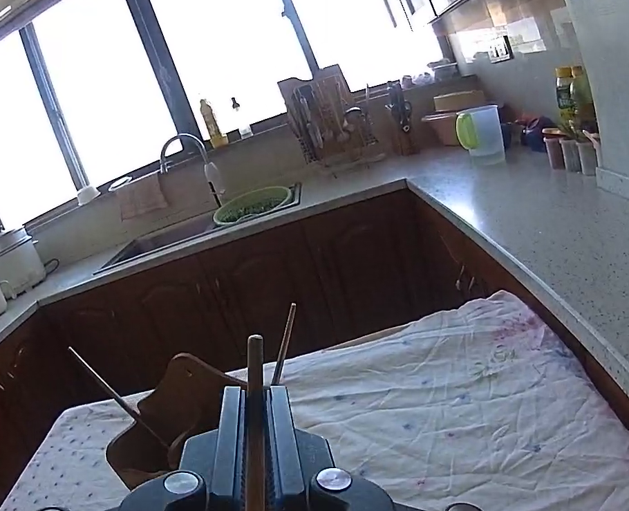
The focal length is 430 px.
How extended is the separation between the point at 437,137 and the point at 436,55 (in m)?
0.501

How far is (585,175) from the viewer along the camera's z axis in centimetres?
82.3

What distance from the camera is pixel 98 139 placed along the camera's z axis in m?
1.944

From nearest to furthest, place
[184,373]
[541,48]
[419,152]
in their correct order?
[184,373] < [541,48] < [419,152]

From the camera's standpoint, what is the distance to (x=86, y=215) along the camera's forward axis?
6.169 feet

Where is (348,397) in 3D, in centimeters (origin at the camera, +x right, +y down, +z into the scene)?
(4.5, 17.1, 49.8)

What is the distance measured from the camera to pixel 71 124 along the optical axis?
1.905 metres

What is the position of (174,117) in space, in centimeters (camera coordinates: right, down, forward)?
(-65.4, -67.6, 190.4)

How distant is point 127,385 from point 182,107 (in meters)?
1.297

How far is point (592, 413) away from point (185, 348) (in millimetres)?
1370

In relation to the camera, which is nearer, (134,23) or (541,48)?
(541,48)

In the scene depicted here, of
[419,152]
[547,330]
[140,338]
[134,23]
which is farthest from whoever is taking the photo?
[134,23]

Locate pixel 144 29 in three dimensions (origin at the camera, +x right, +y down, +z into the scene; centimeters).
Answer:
(-78.3, -113.4, 176.2)

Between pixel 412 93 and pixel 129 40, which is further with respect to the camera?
pixel 129 40

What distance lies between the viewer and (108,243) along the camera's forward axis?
190.2 centimetres

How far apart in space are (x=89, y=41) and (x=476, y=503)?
2.352 metres

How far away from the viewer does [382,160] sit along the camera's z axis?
1.652m

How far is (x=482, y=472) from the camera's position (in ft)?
1.092

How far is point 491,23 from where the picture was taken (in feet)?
4.381

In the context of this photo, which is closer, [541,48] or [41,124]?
[541,48]

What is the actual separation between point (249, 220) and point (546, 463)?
119.0 centimetres

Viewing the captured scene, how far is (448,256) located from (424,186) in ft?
0.702

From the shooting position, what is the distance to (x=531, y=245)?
0.607m
